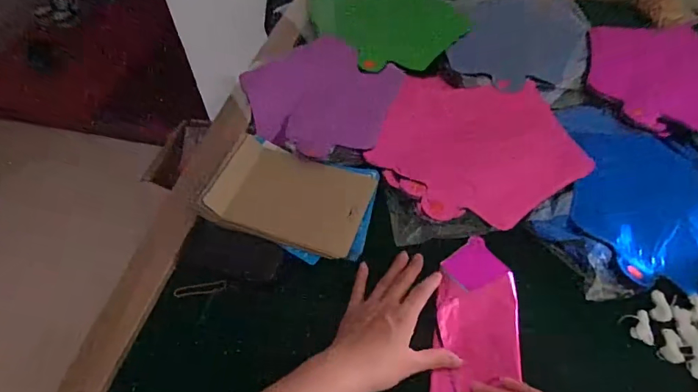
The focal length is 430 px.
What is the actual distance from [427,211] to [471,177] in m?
0.078

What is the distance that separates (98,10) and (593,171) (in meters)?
0.554

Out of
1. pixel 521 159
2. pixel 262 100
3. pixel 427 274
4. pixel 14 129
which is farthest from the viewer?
pixel 262 100

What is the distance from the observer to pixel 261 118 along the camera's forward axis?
24.12 inches

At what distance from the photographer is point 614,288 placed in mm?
453

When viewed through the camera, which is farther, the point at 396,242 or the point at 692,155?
the point at 692,155

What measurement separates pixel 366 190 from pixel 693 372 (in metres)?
0.371

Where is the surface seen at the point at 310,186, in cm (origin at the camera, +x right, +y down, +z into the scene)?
(-4.7, -1.1, 52.4)

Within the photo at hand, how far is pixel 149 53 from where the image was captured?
1.477 feet

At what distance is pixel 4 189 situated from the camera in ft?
1.025

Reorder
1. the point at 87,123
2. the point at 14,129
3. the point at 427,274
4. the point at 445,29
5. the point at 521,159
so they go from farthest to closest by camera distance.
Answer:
the point at 445,29
the point at 521,159
the point at 427,274
the point at 87,123
the point at 14,129

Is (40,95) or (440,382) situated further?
(440,382)

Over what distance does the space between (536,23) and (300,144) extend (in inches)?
18.33

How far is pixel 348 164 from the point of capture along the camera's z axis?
0.550 m

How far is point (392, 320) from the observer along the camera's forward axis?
1.303ft

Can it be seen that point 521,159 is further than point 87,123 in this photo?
Yes

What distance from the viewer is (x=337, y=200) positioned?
50.9 centimetres

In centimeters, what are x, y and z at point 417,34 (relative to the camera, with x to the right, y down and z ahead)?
(11.3, -26.6, 70.6)

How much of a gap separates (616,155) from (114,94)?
0.577 m

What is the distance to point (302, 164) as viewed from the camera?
1.792 feet

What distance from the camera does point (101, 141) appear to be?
406 millimetres

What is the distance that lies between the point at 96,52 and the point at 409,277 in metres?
0.368

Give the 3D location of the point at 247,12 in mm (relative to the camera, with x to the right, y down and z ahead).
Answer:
(-175, -317, 744)
